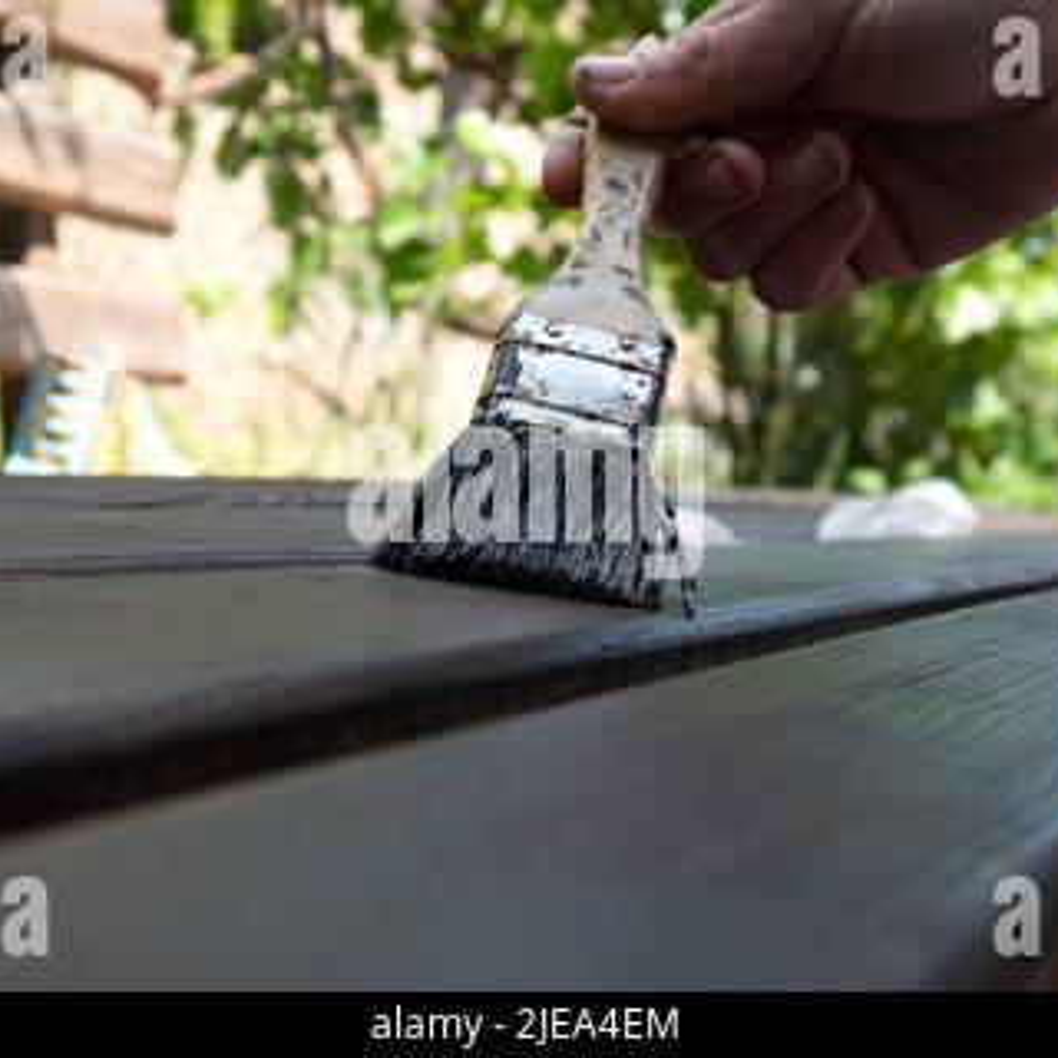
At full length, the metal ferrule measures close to 4.8 centimetres.
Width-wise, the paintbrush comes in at 4.7 centimetres.
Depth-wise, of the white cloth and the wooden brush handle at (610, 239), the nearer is the wooden brush handle.
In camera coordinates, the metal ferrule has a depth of 72.1 centimetres.
